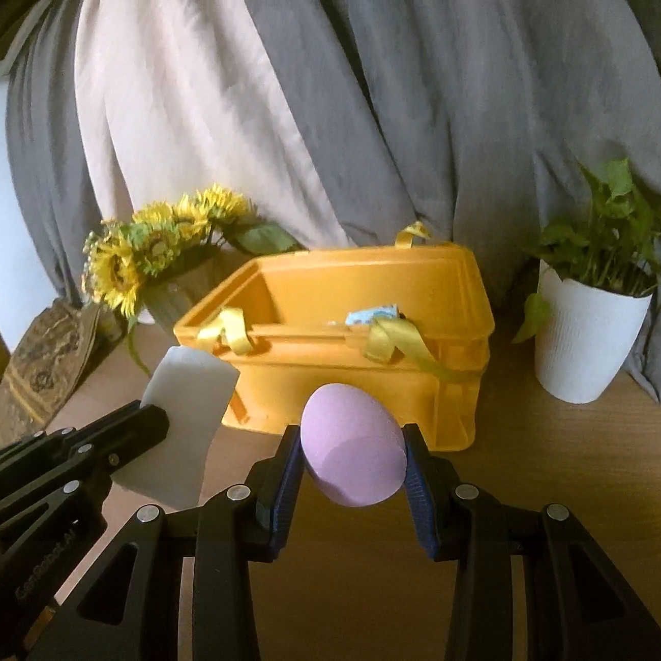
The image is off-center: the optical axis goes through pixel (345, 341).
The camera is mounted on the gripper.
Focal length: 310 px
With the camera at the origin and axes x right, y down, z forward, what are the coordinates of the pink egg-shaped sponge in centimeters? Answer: (0.1, 2.9, 9.5)
